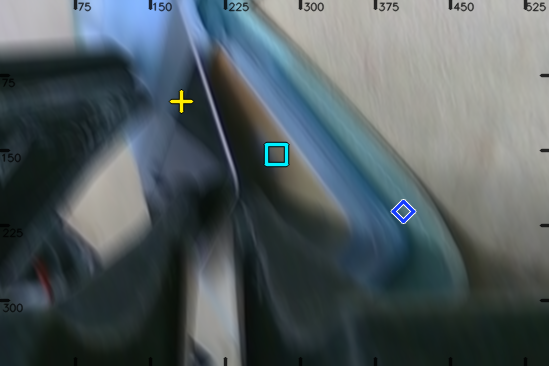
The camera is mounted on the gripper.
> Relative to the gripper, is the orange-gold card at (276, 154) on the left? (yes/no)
No
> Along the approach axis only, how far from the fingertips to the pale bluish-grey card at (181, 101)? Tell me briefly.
Still 2.6 centimeters.
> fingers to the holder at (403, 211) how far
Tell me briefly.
4.9 centimeters in a straight line.
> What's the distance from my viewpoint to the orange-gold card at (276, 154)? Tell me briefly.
13.4 centimeters, roughly.
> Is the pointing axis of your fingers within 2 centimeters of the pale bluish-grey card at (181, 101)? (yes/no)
Yes
